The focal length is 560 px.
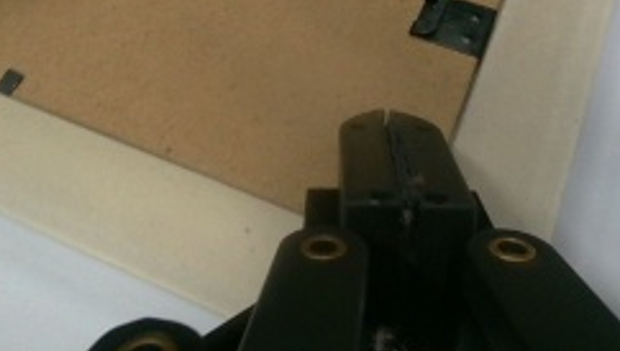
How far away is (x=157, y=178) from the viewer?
12.3cm

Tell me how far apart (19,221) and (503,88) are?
11.0 centimetres

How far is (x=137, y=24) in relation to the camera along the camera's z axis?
15.3 cm

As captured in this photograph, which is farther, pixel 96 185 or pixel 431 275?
pixel 96 185

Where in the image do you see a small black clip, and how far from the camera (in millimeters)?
(454, 21), 140 millimeters

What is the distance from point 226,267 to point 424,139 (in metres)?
0.044

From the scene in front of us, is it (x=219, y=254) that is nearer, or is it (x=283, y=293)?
(x=283, y=293)

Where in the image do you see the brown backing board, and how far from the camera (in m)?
[172,21], 0.153 m

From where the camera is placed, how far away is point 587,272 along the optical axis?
118 mm

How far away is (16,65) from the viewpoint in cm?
14.9

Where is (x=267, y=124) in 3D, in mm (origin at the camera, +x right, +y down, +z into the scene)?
(-10, -12, 130)

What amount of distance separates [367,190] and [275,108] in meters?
0.056

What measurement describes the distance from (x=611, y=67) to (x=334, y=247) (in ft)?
0.323

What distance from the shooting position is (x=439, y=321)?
0.081 meters

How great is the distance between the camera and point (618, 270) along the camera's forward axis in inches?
4.67

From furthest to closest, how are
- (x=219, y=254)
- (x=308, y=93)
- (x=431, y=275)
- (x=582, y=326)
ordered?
(x=308, y=93) → (x=219, y=254) → (x=431, y=275) → (x=582, y=326)

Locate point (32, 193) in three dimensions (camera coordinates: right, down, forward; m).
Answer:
(-0.060, 0.004, 0.124)

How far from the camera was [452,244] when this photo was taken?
79 mm

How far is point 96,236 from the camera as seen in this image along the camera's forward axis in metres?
0.115
